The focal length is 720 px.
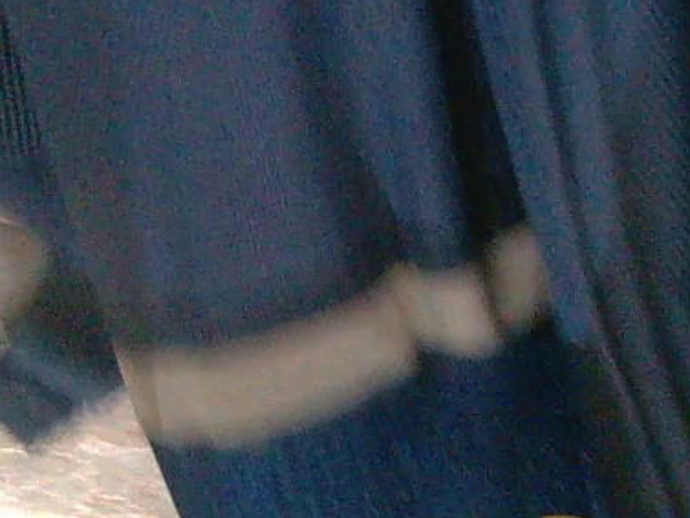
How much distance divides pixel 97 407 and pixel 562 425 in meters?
0.091

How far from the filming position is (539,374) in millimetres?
111

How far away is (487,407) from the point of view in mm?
112

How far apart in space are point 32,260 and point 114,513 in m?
0.058

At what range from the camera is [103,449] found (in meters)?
0.148

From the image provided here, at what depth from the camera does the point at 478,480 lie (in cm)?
11.2

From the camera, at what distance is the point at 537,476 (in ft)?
0.370

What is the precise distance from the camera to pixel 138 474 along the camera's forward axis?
0.152 meters

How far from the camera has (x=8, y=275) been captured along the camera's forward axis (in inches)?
5.36

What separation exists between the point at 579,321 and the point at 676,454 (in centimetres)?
2.7

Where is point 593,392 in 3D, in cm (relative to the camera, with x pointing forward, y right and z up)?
(10.6, 3.7, -2.0)

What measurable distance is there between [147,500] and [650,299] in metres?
0.111

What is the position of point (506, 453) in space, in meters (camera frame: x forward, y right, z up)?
(0.113, 0.025, -0.031)

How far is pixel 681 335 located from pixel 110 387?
0.103m

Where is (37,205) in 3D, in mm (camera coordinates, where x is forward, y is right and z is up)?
(132, -56, 10)

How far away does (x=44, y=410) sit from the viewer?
13.7 cm

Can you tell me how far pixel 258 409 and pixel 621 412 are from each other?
54 millimetres

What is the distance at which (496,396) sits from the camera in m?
0.112
